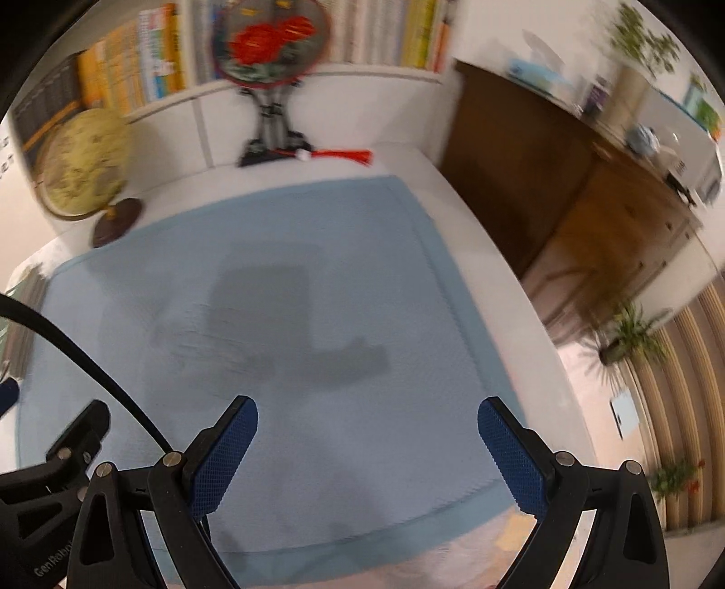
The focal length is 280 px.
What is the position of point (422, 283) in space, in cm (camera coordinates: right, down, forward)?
(7.0, -4.3, 32.7)

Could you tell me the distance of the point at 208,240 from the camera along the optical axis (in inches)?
13.23

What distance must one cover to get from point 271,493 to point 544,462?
0.222 meters

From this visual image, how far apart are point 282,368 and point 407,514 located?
181 mm

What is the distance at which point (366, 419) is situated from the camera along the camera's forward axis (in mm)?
243

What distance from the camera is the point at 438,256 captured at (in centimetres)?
35.4

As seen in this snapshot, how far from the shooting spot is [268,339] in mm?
273

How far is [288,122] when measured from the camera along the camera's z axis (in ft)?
1.393

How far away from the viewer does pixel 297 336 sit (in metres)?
0.278

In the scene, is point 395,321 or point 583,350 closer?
point 395,321

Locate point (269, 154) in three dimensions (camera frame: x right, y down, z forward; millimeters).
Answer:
(-190, -331, 463)

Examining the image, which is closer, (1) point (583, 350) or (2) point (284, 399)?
(2) point (284, 399)

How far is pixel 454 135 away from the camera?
49.7 centimetres

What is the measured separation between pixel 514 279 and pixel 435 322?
16.0 cm

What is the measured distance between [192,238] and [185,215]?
0.071 meters

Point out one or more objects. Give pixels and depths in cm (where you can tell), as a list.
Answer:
- white shelf (160, 103)
- black stand (274, 130): 43.0 cm
- red tassel (349, 156): 49.0 cm

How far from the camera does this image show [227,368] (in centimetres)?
25.3

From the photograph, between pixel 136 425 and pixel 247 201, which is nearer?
pixel 136 425
